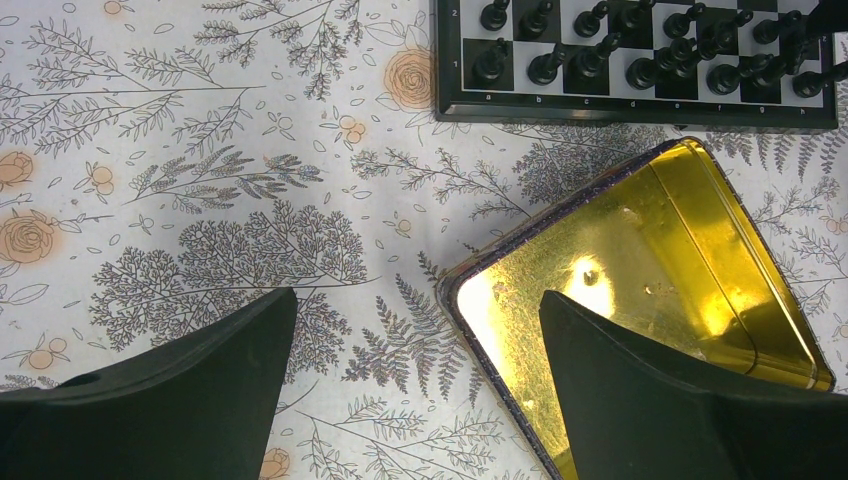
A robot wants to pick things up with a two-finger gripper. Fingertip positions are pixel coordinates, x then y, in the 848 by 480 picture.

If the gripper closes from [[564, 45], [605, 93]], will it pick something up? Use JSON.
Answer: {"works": false, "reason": "slips"}

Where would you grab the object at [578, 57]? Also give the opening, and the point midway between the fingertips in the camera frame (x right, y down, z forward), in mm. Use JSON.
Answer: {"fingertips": [[569, 104], [625, 13]], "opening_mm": 69, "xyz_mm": [107, -116, 267]}

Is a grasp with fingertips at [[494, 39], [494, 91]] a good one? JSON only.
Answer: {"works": true}

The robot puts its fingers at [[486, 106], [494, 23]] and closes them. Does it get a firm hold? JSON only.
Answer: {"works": true}

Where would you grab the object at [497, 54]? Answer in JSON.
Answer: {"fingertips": [[480, 117], [502, 12]]}

